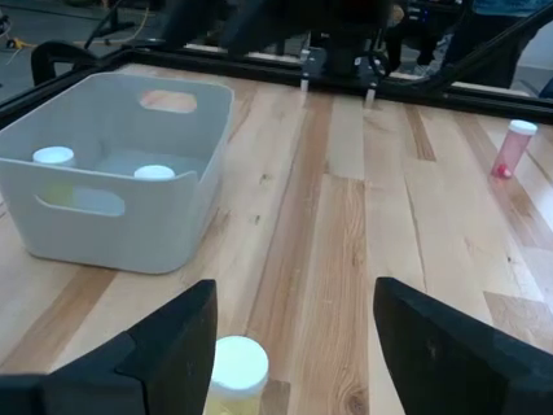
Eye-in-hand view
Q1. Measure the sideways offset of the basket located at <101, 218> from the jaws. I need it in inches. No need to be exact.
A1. Should be 5 inches left.

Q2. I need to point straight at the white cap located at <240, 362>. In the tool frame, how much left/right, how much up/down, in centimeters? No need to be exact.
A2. Move 2 centimeters left and 6 centimeters down.

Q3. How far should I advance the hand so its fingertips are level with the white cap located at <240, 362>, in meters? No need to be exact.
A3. Around 0.05 meters forward.

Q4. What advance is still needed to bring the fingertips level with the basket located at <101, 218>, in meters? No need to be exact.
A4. The basket located at <101, 218>: 0.16 meters.

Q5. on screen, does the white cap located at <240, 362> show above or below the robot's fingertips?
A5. The white cap located at <240, 362> appears below the robot's fingertips in the 2D image.

